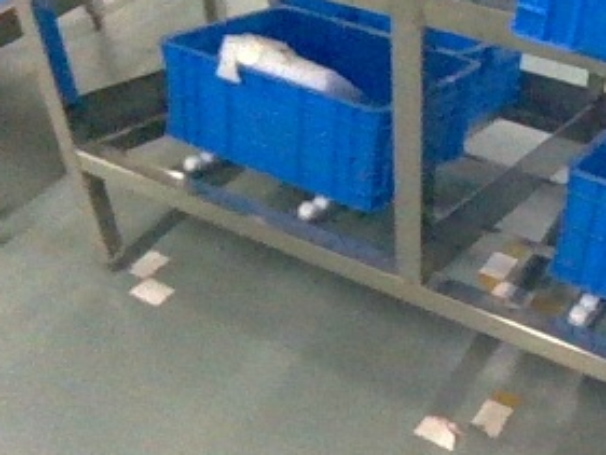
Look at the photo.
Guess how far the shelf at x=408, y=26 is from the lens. around 94.2 centimeters
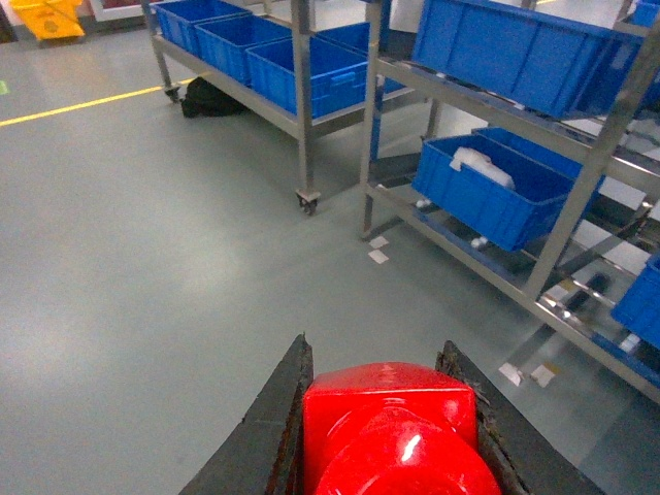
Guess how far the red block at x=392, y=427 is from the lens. around 6.5 centimeters
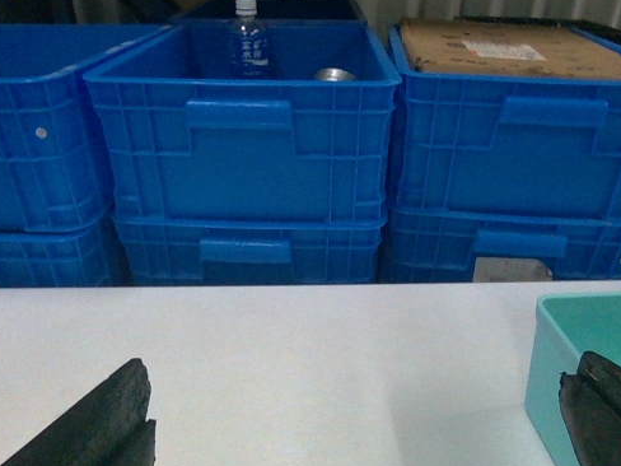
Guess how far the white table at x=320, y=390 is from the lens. around 43.1 centimeters
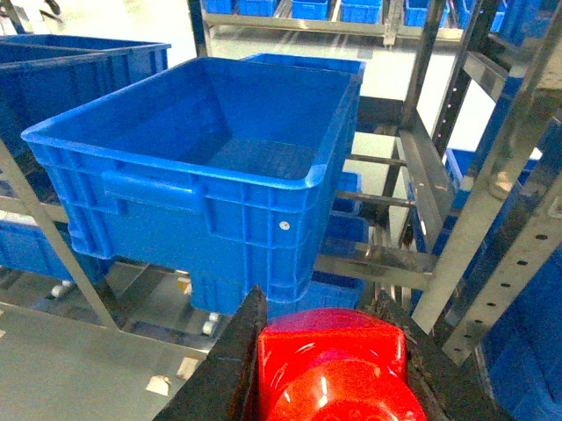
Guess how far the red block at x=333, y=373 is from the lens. around 6.3 centimeters
